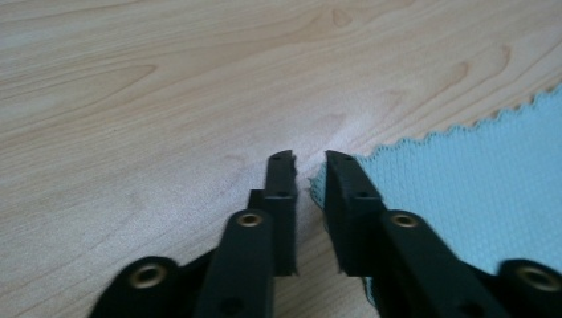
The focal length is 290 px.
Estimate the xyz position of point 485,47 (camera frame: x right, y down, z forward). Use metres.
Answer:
(0.119, -0.065, 0.166)

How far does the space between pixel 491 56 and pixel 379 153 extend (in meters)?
0.109

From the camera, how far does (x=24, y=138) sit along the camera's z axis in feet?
0.380

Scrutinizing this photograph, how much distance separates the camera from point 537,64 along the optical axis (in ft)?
0.535

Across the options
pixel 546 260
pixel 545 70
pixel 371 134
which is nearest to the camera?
pixel 546 260

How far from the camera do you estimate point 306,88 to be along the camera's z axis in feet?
0.460

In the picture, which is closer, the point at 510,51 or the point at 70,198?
the point at 70,198

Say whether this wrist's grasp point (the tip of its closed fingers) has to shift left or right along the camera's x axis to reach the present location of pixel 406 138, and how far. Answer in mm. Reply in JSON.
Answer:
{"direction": "right", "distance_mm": 48}

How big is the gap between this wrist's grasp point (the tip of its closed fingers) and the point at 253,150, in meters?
0.026

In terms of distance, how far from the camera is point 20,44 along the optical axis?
13.6 cm

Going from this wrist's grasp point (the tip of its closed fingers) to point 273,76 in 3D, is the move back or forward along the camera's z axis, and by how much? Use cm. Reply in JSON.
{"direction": "forward", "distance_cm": 2.8}

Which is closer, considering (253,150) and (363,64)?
(253,150)

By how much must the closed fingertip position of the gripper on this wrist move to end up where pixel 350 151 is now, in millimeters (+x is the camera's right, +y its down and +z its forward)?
(20, -11, 11)

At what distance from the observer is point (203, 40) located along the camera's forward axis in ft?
0.487

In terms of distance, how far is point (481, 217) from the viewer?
0.100 m

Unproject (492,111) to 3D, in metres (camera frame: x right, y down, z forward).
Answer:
(0.107, -0.024, 0.144)

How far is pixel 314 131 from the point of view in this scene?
13.0cm

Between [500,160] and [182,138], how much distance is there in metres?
0.144

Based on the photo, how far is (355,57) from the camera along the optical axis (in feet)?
0.501

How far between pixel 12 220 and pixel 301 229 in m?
0.104

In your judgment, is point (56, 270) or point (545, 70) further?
point (545, 70)

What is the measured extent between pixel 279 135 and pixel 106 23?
11.0cm

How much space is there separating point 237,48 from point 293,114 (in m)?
0.049

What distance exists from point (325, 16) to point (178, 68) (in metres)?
0.088

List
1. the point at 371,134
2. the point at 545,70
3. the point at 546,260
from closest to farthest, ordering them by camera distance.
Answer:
1. the point at 546,260
2. the point at 371,134
3. the point at 545,70

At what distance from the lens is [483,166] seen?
129mm

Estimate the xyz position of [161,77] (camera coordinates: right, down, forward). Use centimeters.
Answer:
(-5.7, -3.9, 13.5)
